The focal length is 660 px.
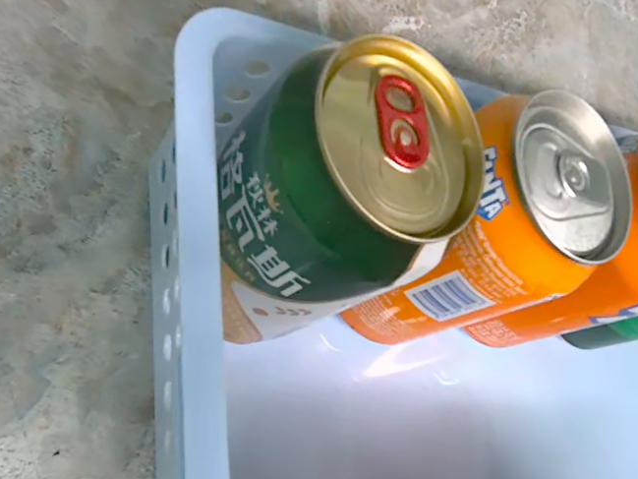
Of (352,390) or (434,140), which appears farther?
(352,390)

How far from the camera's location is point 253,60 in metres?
0.205

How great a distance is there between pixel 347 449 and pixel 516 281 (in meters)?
0.107

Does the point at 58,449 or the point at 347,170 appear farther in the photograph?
the point at 58,449

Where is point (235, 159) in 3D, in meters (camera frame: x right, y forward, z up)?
(-0.023, 0.189, 0.020)

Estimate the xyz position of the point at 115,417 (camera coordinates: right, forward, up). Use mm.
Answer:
(-70, 232, -59)

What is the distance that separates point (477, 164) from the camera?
0.607 feet

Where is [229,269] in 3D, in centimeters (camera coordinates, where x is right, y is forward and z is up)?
(-2.6, 20.2, -0.9)

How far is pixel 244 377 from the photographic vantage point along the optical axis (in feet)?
0.839

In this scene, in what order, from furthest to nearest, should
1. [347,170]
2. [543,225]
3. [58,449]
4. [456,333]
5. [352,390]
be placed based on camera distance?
[456,333] > [352,390] > [58,449] > [543,225] > [347,170]

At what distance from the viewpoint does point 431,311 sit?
239 mm

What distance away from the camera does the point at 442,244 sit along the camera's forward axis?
17.6 cm

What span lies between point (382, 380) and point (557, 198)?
0.120m

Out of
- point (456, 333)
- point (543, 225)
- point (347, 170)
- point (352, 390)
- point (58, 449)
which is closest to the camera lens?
point (347, 170)

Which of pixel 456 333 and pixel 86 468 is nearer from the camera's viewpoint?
pixel 86 468

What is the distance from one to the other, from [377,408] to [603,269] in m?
0.108

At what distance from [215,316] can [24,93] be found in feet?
0.423

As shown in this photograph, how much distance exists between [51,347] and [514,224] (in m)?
0.157

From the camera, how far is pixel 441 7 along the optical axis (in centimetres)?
38.0

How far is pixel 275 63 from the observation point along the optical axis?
0.209m

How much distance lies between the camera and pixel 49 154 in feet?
0.810

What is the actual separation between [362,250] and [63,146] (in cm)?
13.7

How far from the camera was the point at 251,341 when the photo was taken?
0.809 ft
